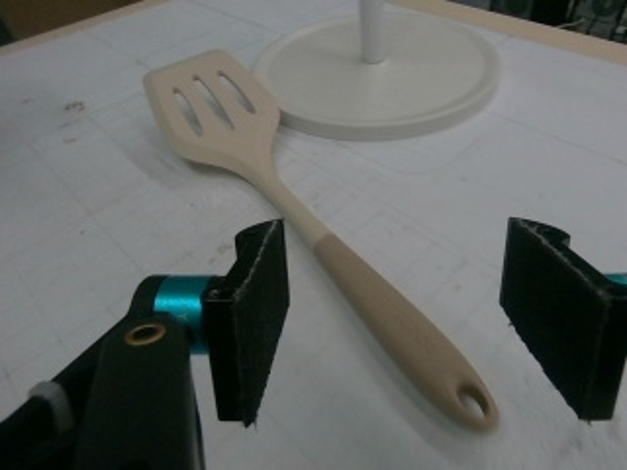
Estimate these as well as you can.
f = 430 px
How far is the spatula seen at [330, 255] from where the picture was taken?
about 0.217 m

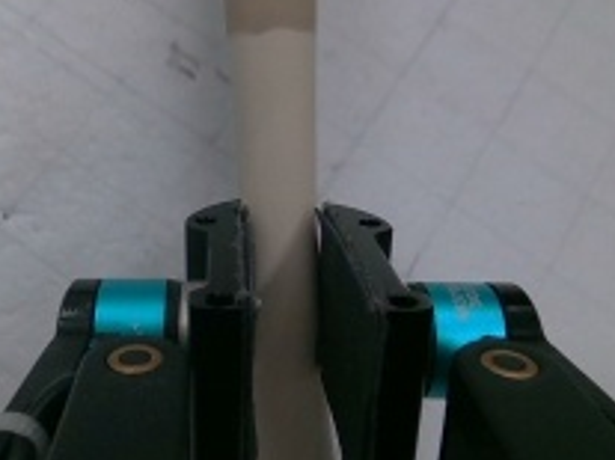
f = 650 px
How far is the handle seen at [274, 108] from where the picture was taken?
about 0.092 m

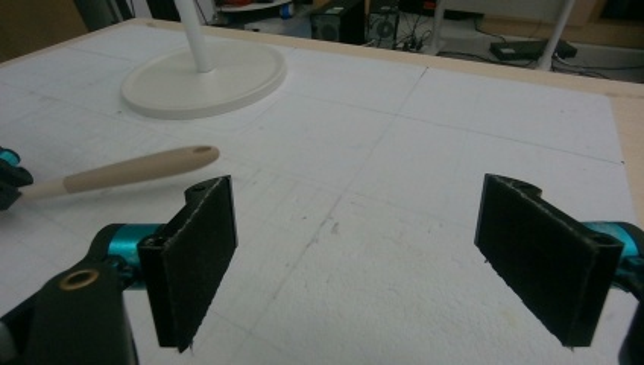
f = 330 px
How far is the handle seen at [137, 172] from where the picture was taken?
about 0.250 m

